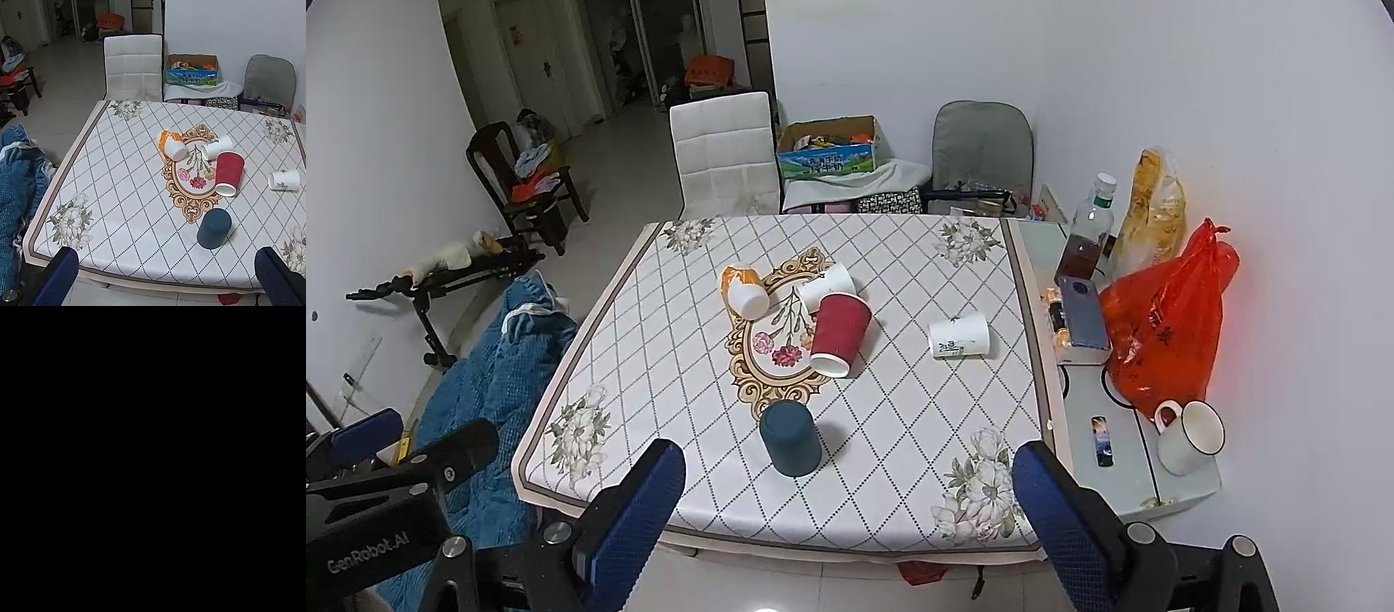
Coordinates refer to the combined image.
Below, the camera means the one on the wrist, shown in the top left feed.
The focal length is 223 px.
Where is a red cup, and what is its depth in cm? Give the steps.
Location: (229, 173)
Edge pixels: (227, 196), (231, 152)
Span in pixels = √((231 - 227)² + (196 - 152)²) = 44 px
Physical span ≈ 13.1 cm
Depth = focal length · physical span / span in pixels = 223 · 13.1 / 44 = 66.4 cm
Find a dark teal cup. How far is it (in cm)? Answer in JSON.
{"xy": [214, 228], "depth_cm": 47.4}
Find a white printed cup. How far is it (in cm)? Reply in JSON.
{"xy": [217, 147], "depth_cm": 68.5}
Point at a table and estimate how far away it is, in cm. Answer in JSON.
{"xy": [127, 263], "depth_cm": 51.8}
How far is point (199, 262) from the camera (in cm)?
52.5
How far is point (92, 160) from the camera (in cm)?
72.0
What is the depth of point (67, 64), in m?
2.915
